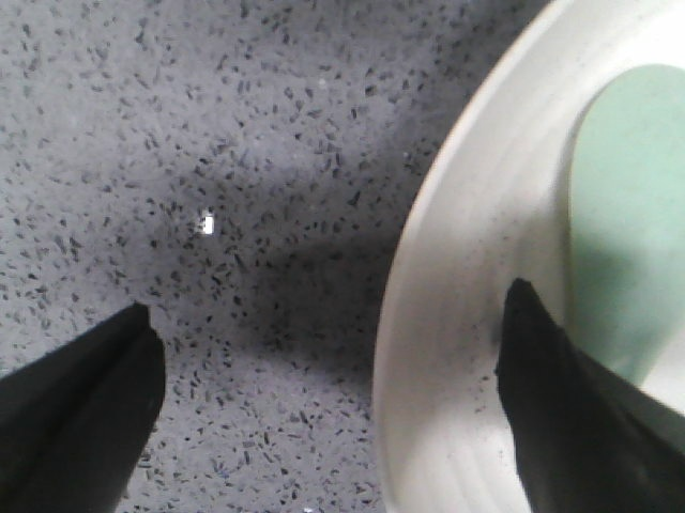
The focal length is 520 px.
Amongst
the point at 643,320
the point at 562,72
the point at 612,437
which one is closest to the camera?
the point at 612,437

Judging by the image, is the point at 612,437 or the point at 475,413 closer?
the point at 612,437

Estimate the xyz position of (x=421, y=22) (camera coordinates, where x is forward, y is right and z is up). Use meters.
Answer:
(0.123, 0.018, 0.049)

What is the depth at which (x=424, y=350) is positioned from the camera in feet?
0.410

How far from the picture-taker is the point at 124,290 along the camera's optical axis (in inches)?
5.48

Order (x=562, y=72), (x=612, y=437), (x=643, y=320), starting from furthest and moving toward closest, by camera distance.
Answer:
(x=643, y=320) > (x=562, y=72) > (x=612, y=437)

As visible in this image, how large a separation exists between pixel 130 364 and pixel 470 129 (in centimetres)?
7.6

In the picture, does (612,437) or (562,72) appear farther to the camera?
(562,72)

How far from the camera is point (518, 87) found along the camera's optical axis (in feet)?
0.339

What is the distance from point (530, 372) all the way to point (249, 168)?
0.079m

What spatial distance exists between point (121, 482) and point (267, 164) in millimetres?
75

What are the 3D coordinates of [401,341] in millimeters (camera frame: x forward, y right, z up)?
(121, 13, -25)

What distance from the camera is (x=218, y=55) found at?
0.127 m

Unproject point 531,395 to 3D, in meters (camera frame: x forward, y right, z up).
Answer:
(0.098, 0.035, -0.030)

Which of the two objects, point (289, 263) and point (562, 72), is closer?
point (562, 72)

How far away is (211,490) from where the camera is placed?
14.9cm

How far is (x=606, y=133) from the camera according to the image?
117 millimetres

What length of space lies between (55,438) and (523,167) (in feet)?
0.332

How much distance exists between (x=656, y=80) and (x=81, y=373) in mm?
125

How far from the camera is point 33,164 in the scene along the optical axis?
13.4cm

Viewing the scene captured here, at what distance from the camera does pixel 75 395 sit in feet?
0.248

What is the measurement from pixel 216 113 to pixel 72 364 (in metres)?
0.071

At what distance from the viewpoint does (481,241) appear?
0.401ft
